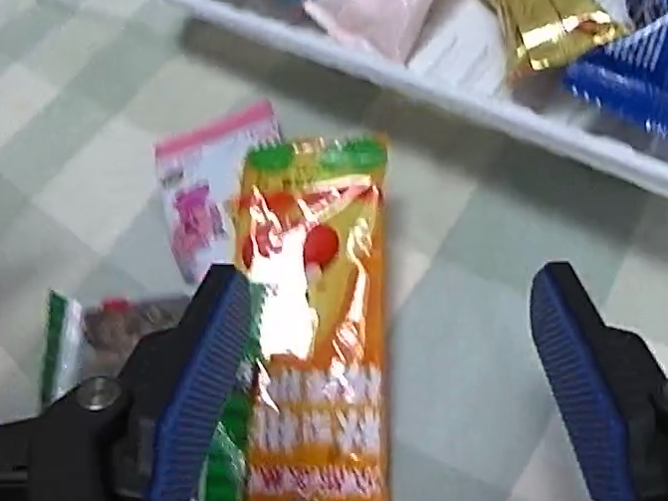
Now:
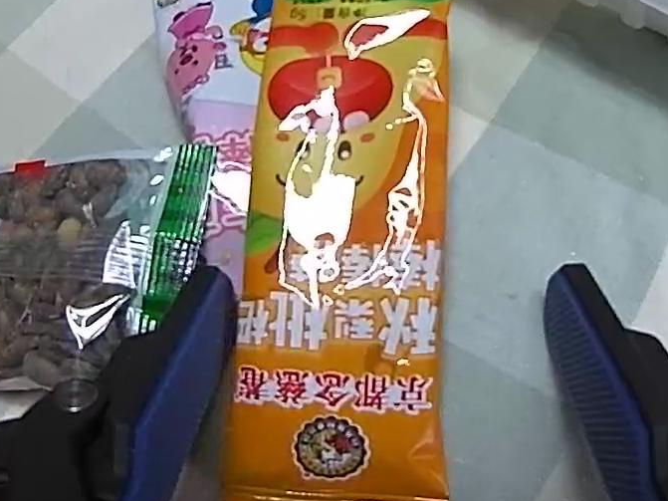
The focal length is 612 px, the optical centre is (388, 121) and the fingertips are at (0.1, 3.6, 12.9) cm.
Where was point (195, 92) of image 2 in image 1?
[197, 255]
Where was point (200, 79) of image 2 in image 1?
[201, 244]
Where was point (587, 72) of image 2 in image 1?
[518, 202]
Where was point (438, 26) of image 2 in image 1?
[373, 192]
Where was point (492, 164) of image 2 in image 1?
[434, 294]
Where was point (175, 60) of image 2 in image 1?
[180, 229]
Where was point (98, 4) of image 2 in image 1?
[108, 162]
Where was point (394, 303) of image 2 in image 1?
[347, 414]
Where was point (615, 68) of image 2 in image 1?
[544, 195]
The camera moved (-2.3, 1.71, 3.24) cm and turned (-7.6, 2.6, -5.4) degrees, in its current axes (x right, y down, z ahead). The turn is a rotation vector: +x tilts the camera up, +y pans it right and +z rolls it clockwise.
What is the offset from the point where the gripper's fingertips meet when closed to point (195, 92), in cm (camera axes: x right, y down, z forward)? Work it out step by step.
Same point in image 1: (197, 255)
Lens distortion: too large to triangulate
Depth ≈ 15.1 cm
Right of the camera = (x - centre x) * depth / focal length = (195 - 388) * 15.1 / 612 = -4.8 cm
Down from the camera = (y - centre y) * depth / focal length = (92 - 121) * 15.1 / 612 = -0.7 cm
From the fingertips = (right, down, depth) - fingertips = (-4.8, -0.7, 15.1) - (0.1, 3.6, 12.9) = (-4.9, -4.3, 2.2) cm
Between the fingers? no
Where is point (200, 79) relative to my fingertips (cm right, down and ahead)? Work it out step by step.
Same point in image 1: (201, 244)
Lens distortion: too large to triangulate
Depth ≈ 15.3 cm
Right of the camera ≈ -4.9 cm
Down from the camera ≈ -1.1 cm
From the fingertips = (right, down, depth) - fingertips = (-4.9, -1.1, 15.3) - (0.1, 3.6, 12.9) = (-5.0, -4.7, 2.4) cm
Between the fingers? no
